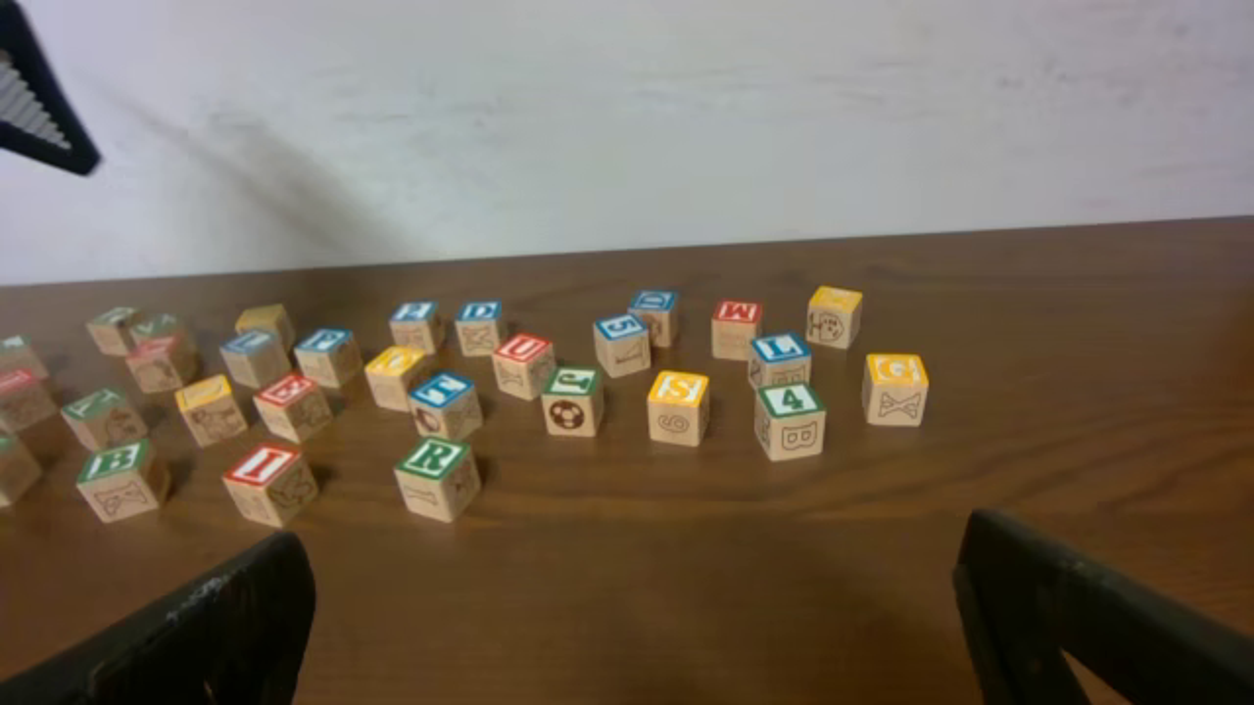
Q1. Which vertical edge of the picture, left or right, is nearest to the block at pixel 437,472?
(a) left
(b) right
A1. a

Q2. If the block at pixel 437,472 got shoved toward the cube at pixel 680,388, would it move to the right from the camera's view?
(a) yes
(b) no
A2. a

